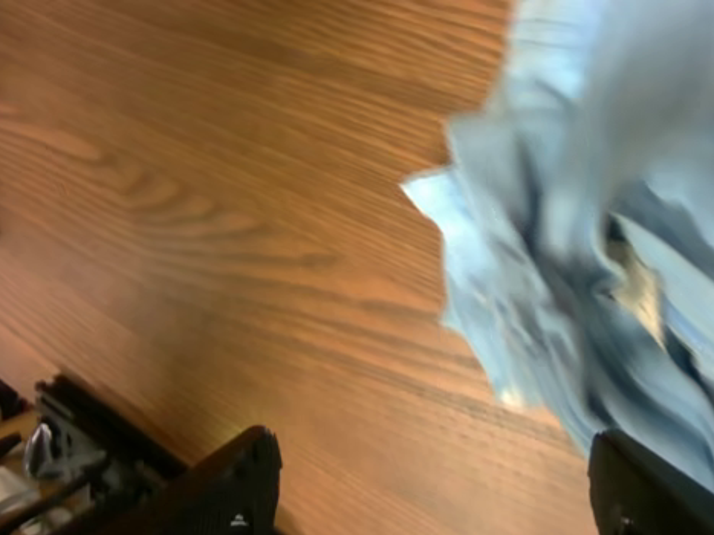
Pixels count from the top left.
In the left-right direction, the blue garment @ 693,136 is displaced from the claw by 71 mm right.
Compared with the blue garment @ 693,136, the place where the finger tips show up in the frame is lower.
